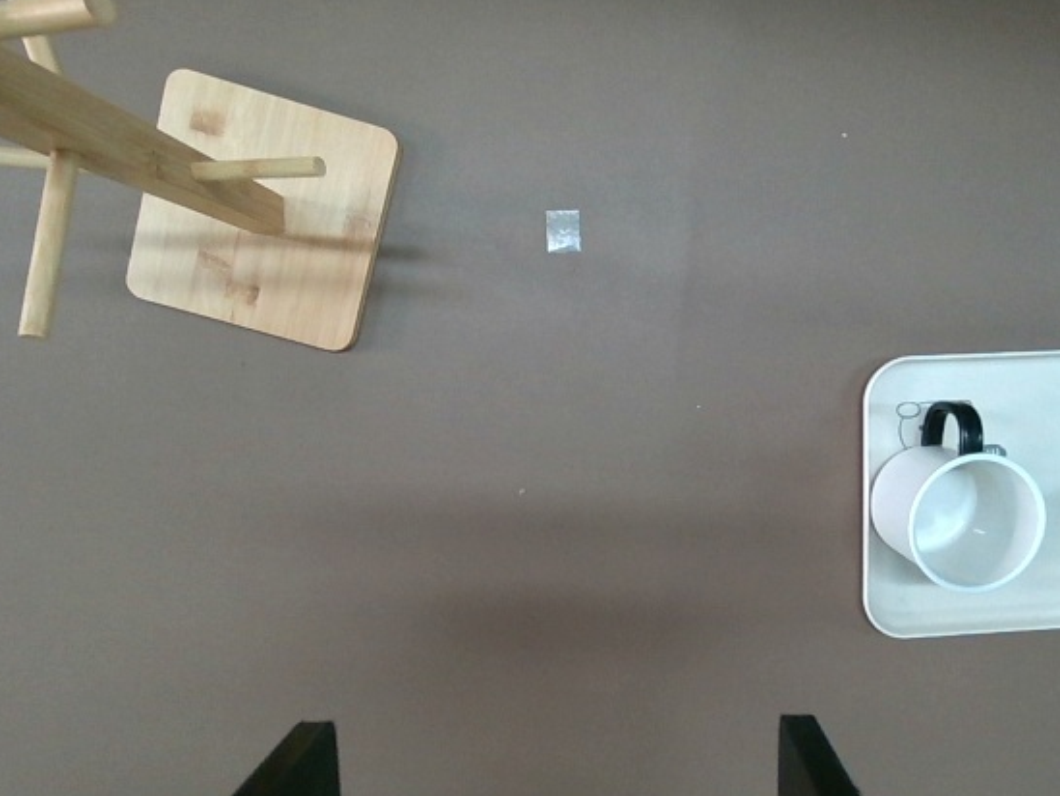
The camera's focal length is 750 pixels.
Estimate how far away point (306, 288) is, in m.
0.53
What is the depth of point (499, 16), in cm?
51.8
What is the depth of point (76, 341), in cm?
53.2
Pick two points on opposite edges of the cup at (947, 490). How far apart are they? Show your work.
Actual size ~ 11.2 cm
Edges: (901, 452), (1032, 559)
Size in pixels = sqrt((1032 - 901)**2 + (559 - 452)**2) = 169 px
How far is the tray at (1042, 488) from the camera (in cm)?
59.7
